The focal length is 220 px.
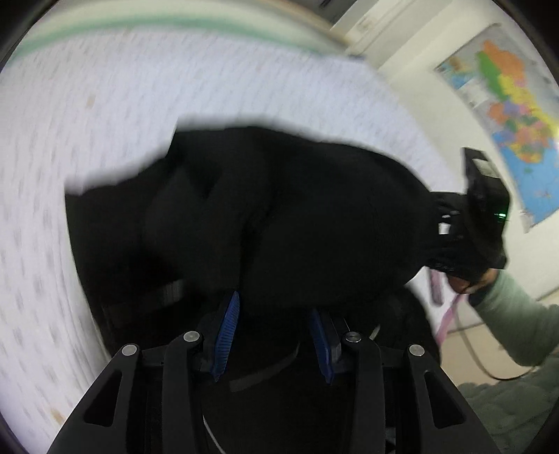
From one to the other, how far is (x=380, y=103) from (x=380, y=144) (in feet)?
0.83

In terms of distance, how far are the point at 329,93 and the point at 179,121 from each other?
1.734 feet

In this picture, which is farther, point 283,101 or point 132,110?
point 283,101

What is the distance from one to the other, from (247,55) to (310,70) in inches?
9.67

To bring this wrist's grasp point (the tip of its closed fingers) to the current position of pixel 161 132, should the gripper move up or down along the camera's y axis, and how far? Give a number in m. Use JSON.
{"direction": "up", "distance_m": 0.188}

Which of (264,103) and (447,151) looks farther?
(447,151)

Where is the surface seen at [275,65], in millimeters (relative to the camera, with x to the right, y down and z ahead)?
(2, -510, 493)

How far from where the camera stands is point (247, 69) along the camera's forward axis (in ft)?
1.39

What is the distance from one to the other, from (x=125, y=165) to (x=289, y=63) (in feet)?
2.02

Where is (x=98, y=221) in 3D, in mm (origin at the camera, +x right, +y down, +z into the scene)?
(-161, -15, 148)

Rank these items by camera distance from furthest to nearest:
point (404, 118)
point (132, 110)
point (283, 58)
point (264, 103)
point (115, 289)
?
1. point (404, 118)
2. point (283, 58)
3. point (264, 103)
4. point (132, 110)
5. point (115, 289)

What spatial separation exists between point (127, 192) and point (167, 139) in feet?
0.41

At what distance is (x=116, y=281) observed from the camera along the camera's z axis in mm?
144

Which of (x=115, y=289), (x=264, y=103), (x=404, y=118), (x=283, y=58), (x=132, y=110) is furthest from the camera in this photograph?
(x=404, y=118)

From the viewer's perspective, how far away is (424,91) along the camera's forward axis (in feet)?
2.30

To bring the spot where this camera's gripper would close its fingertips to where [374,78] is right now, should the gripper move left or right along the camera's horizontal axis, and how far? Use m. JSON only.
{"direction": "right", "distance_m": 0.432}

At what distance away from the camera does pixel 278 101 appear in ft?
1.41

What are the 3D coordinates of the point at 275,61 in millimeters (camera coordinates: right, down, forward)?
(1, -540, 501)

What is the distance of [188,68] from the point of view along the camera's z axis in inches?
12.78

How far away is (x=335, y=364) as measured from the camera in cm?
6.5

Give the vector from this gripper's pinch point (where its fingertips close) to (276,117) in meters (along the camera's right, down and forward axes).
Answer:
(0.004, -0.287, 0.274)

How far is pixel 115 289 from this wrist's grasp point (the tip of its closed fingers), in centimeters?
13.6

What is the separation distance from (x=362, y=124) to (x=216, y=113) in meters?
0.50

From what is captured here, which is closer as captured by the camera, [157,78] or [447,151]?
[157,78]

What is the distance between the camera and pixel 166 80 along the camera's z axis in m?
0.29

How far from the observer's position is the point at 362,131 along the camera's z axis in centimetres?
57.5

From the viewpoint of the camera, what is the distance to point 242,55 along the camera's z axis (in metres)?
0.43
